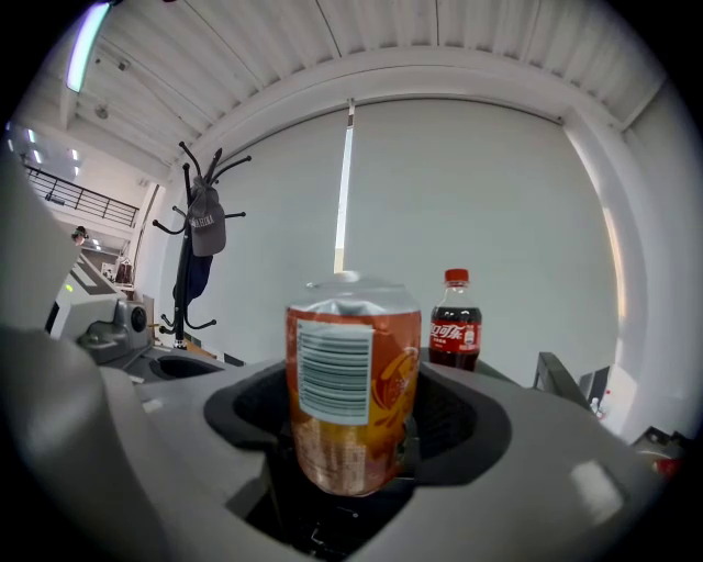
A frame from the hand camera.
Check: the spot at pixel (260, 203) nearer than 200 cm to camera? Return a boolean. True
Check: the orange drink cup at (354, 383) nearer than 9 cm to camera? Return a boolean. True
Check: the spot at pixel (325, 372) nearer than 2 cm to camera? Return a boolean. False
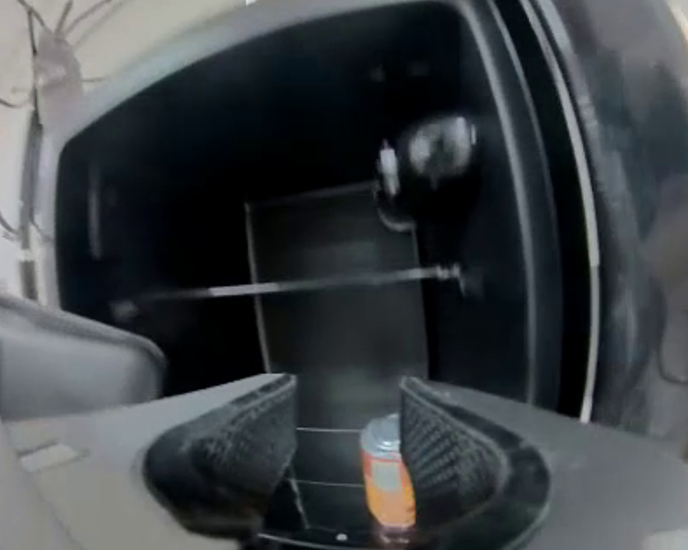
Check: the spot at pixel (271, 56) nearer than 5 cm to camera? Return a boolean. False
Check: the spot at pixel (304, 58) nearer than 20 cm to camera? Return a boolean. True
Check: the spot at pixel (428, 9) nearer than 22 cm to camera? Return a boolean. True
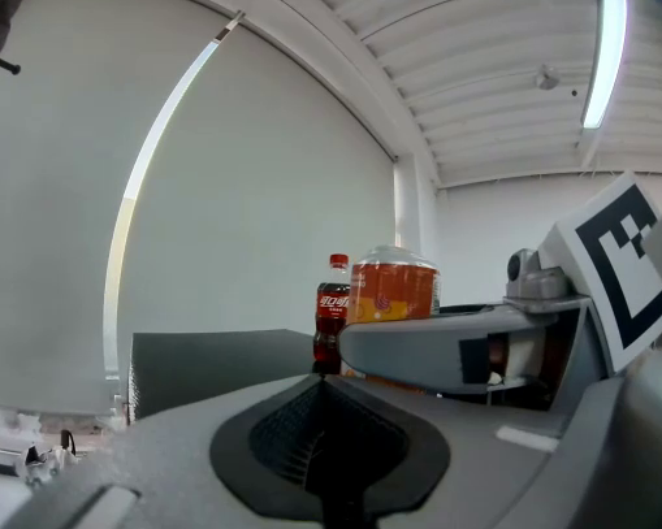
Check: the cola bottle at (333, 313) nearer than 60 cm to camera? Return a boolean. True
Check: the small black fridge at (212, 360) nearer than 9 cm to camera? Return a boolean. False
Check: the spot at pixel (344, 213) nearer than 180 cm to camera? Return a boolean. True
